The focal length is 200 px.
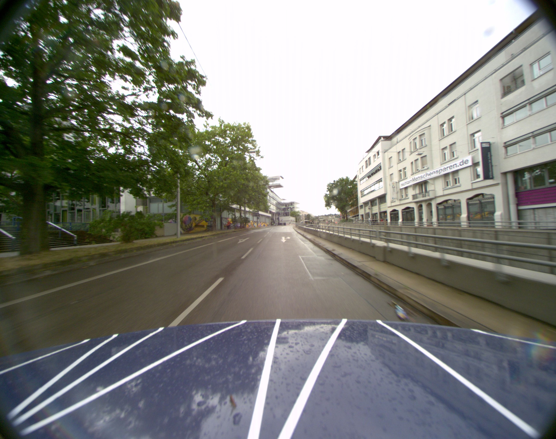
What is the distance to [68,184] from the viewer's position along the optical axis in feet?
31.7

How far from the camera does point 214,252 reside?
11.1 metres

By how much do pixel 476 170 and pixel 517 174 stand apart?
3449 millimetres

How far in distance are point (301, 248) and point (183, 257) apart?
21.3 feet

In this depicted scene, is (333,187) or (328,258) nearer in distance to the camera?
(328,258)

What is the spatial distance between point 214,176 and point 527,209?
30.4 meters

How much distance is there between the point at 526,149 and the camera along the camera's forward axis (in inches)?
775

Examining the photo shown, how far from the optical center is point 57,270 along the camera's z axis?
6.97m

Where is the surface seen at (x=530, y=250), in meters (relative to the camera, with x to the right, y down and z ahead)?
(11.31, 1.30, 8.80)

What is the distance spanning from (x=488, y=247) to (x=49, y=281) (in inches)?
750

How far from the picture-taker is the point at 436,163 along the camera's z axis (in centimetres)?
2775

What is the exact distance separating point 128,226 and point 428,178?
118 ft

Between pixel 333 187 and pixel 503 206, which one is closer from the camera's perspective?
pixel 503 206

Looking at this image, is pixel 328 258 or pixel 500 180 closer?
pixel 328 258

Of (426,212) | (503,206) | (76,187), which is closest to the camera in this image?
(76,187)

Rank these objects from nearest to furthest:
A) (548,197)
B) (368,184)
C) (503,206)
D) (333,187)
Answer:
(548,197), (503,206), (368,184), (333,187)

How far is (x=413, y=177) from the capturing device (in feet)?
105

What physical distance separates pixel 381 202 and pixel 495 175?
2517 centimetres

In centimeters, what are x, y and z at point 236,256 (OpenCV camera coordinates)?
(-212, 172, 974)

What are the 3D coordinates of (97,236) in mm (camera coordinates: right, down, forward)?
(-18641, 1532, 20022)

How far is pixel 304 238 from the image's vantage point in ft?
59.2

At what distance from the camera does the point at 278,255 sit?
31.7 ft

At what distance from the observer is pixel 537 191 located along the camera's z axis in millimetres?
17679
